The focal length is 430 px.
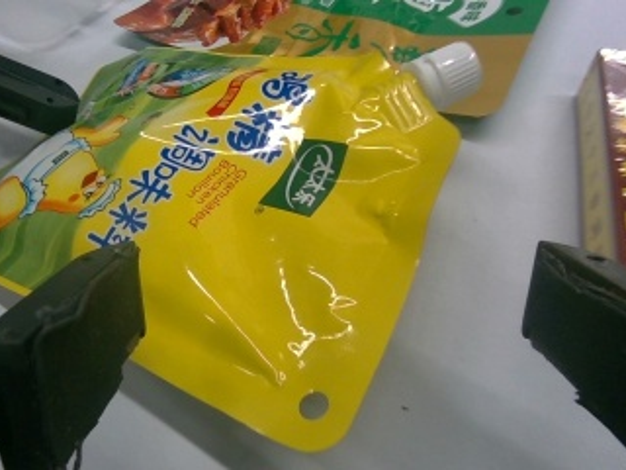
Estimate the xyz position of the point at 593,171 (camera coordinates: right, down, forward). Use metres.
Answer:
(0.099, -0.022, 0.153)

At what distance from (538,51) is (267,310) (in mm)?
190

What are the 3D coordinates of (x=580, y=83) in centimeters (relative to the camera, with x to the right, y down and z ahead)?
(12.3, -7.0, 20.0)

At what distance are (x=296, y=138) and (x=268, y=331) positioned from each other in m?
0.071

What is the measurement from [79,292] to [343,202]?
0.320 ft

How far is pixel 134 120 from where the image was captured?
6.78 inches

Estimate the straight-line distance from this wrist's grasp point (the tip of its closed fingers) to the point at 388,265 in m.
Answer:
0.036

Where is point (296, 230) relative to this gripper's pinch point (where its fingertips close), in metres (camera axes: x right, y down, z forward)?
(-0.010, -0.008, 0.030)

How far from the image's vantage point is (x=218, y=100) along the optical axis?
0.169m

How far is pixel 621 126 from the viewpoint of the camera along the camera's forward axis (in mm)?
150

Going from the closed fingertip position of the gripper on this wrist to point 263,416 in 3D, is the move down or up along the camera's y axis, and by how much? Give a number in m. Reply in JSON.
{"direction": "down", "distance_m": 0.044}

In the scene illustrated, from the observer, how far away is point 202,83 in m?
0.182

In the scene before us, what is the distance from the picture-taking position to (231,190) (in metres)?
0.146

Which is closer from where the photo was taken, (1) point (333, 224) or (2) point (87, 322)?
(2) point (87, 322)

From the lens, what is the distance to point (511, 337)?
0.135 meters

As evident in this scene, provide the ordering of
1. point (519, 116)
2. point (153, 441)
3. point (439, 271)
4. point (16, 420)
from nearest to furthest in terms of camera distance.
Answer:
point (16, 420) < point (153, 441) < point (439, 271) < point (519, 116)

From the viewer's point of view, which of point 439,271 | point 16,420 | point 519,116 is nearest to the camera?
point 16,420

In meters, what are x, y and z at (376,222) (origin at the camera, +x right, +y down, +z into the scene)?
(0.022, -0.004, 0.150)

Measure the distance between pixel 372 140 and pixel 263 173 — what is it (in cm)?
4.3

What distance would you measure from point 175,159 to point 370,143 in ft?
0.235

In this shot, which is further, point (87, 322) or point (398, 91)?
point (398, 91)

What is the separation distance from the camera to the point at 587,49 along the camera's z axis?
213 millimetres

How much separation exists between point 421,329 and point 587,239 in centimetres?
6.4

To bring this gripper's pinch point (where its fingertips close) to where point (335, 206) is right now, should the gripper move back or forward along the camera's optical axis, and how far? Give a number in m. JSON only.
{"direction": "forward", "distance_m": 0.036}

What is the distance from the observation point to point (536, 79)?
204 mm

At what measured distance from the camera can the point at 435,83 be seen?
0.174 metres
